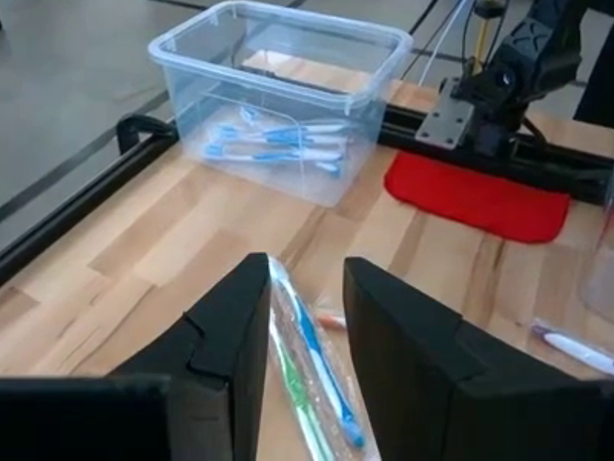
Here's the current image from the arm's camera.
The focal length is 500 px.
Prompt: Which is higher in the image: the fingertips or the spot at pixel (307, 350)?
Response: the fingertips

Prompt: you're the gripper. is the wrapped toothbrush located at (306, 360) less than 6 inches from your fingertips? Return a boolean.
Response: false

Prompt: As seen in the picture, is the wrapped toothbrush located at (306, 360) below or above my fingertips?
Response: below

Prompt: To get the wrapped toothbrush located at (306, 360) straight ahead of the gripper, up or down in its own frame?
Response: down

